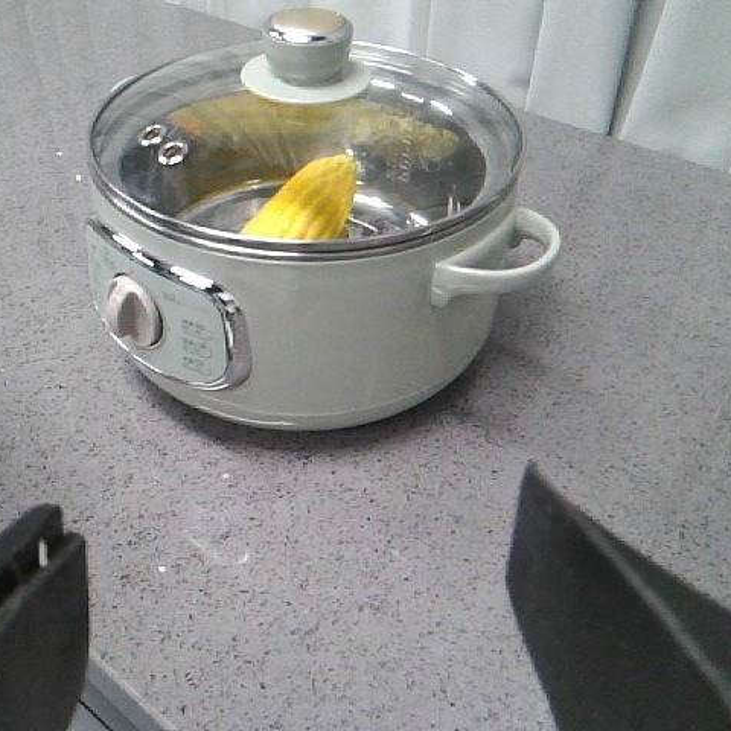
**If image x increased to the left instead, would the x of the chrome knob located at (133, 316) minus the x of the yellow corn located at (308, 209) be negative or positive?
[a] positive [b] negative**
a

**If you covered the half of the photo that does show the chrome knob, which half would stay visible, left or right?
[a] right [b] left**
a

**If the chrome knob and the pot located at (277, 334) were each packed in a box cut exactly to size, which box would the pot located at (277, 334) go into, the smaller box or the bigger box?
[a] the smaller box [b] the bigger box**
b

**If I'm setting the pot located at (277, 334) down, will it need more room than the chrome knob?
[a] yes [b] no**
a

